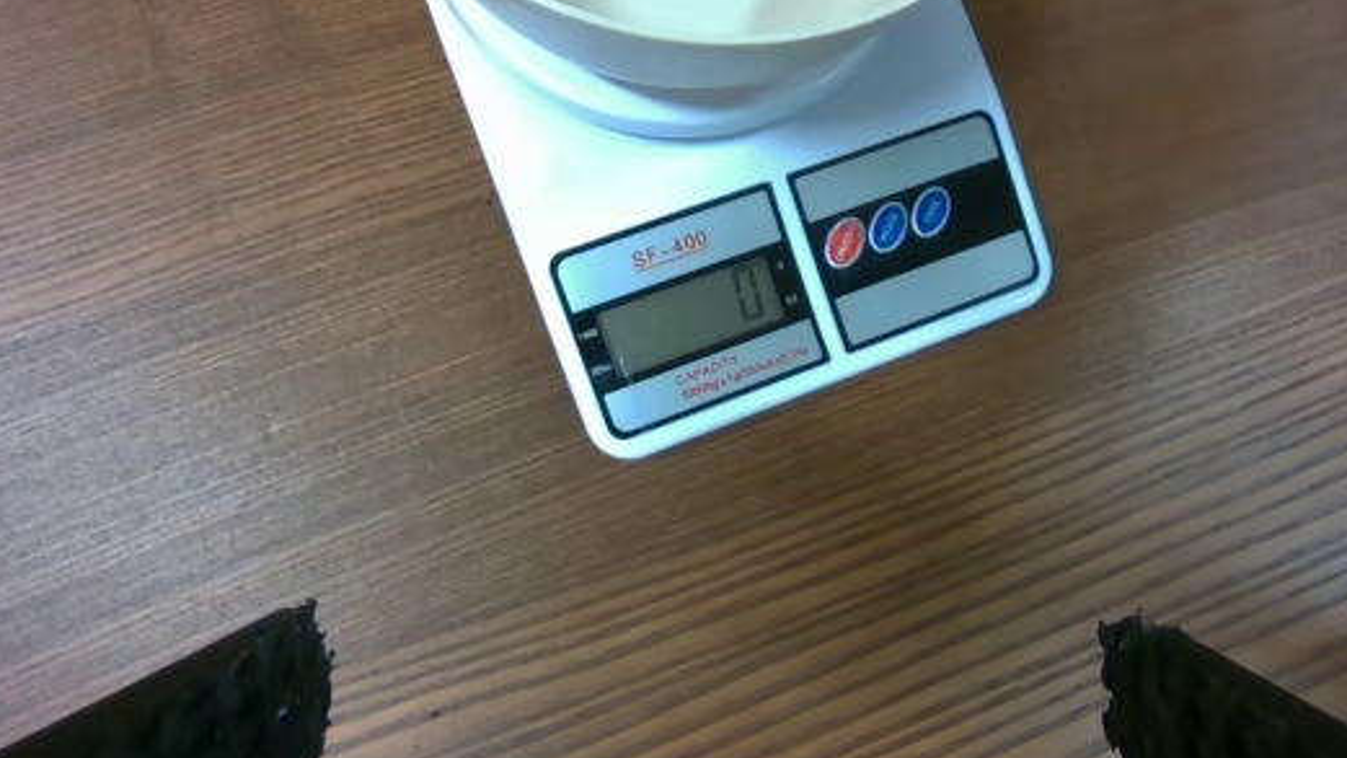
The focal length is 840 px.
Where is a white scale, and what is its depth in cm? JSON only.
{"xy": [761, 257], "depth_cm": 24.4}
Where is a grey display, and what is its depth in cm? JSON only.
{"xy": [686, 319], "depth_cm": 24.1}
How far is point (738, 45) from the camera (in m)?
0.162
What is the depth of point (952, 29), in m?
0.254
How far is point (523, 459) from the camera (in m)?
0.250
